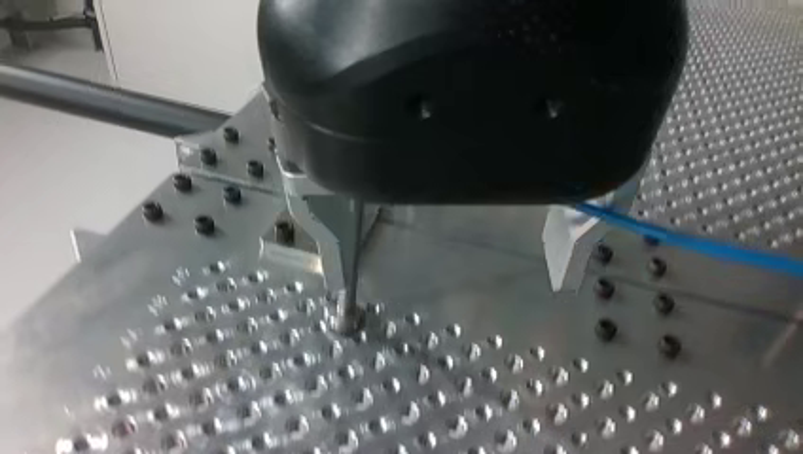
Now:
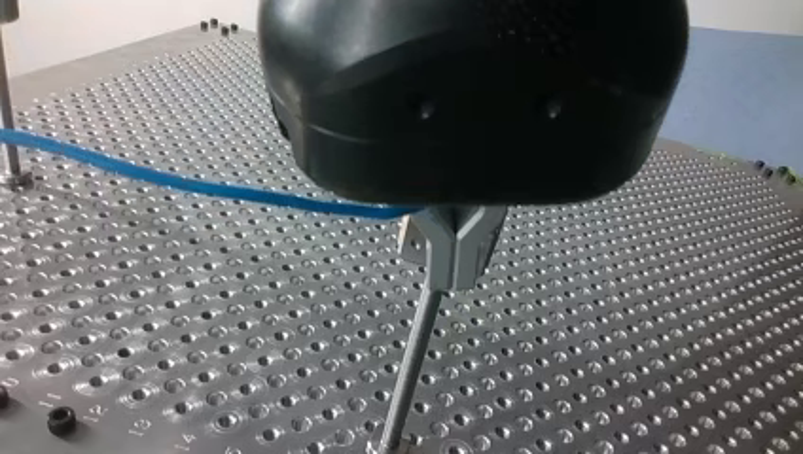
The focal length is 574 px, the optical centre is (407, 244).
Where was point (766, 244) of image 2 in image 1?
out of view
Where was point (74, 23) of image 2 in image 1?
out of view
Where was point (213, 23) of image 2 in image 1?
out of view
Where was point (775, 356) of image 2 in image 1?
out of view
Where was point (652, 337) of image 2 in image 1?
out of view
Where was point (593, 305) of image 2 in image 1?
out of view
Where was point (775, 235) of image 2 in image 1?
out of view
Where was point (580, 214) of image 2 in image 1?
out of view
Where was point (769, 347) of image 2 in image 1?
out of view
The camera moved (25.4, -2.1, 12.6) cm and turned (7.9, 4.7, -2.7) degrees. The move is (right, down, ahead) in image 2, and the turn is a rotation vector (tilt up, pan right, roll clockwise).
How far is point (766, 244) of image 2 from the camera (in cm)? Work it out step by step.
Match in image 1: out of view, so can't triangulate
Depth by eye ≈ 52.8 cm
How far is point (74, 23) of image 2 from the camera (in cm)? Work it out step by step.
Match in image 1: out of view, so can't triangulate
Depth by eye ≈ 136.4 cm
